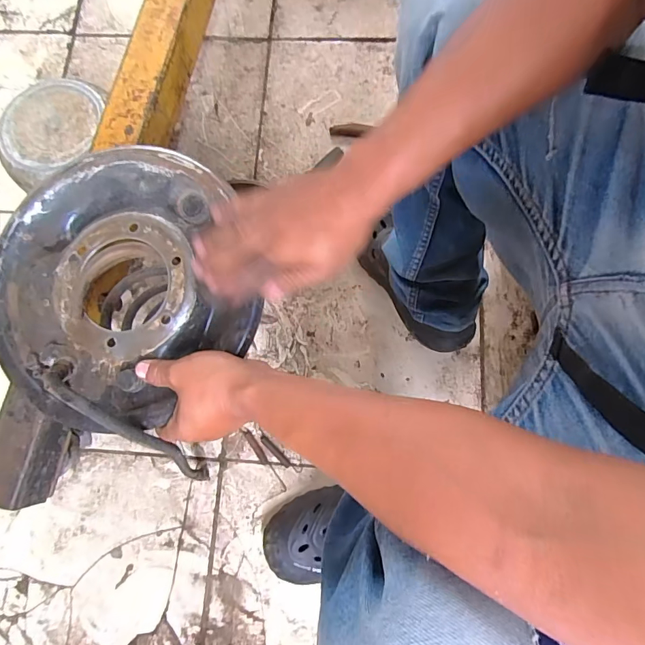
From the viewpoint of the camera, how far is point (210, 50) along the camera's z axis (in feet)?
2.67

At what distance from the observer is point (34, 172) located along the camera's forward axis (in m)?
0.62

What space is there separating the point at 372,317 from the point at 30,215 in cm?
47.7

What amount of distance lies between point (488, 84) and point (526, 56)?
0.03 m

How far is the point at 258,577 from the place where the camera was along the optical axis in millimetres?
601

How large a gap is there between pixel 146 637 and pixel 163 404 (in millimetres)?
456

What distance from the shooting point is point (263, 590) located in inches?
23.49

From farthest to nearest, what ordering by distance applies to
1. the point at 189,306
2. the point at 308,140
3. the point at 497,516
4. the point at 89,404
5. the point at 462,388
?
the point at 308,140, the point at 462,388, the point at 189,306, the point at 89,404, the point at 497,516

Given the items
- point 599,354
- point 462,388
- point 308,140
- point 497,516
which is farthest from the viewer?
point 308,140

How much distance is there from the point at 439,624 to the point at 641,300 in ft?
0.82

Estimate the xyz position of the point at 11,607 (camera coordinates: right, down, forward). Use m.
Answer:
(-0.457, 0.418, 0.590)

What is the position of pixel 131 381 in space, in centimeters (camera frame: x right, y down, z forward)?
(-17.2, 5.3, 36.6)

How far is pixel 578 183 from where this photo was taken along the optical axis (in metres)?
0.32

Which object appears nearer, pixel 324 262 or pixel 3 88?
pixel 324 262

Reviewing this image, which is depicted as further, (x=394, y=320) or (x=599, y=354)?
(x=394, y=320)

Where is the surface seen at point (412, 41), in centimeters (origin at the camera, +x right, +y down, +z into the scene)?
(7.7, -24.0, 35.8)

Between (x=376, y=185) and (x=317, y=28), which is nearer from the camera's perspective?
(x=376, y=185)

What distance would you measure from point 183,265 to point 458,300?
354 millimetres

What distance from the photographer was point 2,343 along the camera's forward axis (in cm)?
38.4

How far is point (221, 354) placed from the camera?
0.34 metres

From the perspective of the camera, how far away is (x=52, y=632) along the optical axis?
0.58 m

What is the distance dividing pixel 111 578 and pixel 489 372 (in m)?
0.66

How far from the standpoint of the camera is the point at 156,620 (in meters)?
0.59
